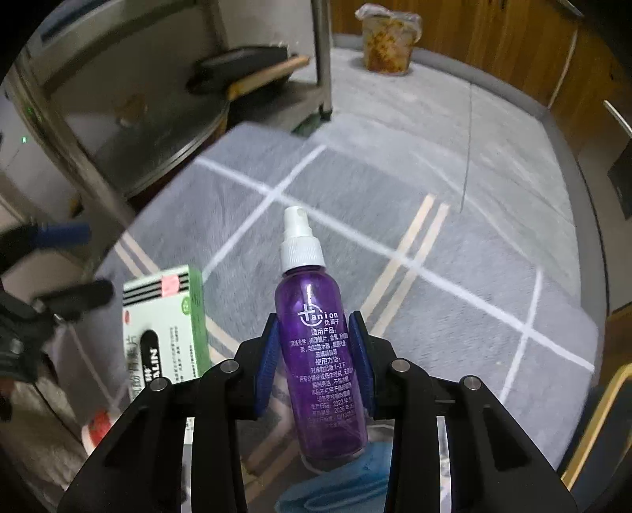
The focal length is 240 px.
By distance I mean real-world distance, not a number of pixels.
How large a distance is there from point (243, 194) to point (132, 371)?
17.6 cm

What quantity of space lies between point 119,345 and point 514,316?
331 millimetres

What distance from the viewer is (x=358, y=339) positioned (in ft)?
0.31

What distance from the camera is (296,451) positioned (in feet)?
0.40

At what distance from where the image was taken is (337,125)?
1.968 feet

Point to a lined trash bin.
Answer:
(389, 38)

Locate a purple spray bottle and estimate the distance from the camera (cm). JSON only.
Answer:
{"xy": [316, 339], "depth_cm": 9.5}

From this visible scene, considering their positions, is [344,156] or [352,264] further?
[344,156]

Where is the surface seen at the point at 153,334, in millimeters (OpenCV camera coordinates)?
(-115, 52, 137)

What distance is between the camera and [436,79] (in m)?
0.77

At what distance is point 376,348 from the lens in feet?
0.29

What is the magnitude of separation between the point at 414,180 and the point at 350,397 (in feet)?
1.69

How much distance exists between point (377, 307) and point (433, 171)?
49.4cm

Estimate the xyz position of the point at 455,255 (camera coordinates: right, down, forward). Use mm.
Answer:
(108, -4, 169)

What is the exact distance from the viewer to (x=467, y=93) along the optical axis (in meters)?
0.72

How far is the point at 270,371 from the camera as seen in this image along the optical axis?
86 millimetres

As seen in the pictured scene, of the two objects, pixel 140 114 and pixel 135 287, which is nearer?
pixel 135 287

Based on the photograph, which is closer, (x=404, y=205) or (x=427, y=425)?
(x=427, y=425)

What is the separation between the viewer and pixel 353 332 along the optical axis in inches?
4.03
